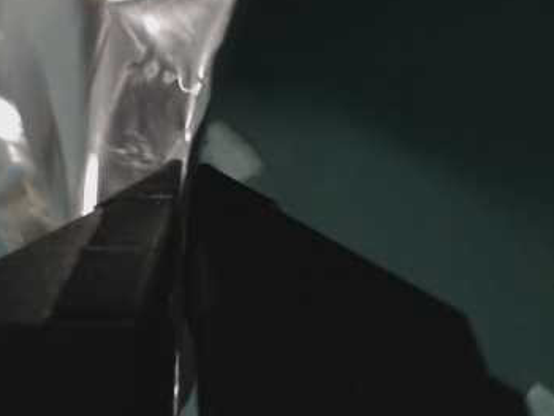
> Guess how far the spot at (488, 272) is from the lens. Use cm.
approximately 20.1 cm
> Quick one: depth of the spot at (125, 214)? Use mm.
approximately 125 mm
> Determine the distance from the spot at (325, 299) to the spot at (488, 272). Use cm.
approximately 11.0 cm
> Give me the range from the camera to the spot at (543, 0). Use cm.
approximately 18.6 cm
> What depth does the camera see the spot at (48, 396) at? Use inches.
approximately 3.1 in
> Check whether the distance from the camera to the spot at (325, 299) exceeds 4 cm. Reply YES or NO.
YES
